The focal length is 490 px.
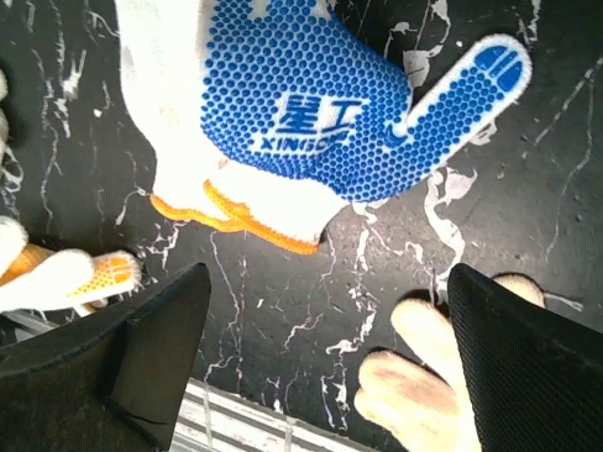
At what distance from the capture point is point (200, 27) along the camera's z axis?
189 millimetres

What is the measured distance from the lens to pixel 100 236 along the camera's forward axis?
36.7cm

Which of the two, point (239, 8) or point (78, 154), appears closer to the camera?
point (239, 8)

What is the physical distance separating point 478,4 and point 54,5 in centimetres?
25.4

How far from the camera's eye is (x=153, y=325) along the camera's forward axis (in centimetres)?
10.5

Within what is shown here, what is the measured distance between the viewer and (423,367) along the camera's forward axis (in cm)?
29.0

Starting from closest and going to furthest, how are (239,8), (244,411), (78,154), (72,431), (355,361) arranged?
(72,431) < (239,8) < (355,361) < (78,154) < (244,411)

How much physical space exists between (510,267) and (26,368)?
229mm

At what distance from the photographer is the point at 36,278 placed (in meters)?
0.35

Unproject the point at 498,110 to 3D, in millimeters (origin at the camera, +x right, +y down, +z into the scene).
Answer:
(91, -54, 217)

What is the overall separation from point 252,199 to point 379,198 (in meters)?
0.07

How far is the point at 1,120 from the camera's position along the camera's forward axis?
35.6cm

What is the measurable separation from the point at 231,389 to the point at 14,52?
28.0 cm

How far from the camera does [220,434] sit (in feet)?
1.30

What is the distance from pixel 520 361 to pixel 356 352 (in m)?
0.23

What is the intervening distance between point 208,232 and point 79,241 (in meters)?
0.12

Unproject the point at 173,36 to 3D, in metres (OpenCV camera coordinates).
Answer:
(-0.071, -0.105, 0.270)

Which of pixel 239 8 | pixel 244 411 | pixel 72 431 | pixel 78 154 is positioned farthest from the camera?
pixel 244 411

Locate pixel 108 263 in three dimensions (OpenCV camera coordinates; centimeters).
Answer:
(-13.7, 2.7, 35.5)

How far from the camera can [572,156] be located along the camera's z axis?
0.21 meters

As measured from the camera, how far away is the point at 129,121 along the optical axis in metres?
0.32

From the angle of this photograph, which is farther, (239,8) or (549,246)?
(549,246)
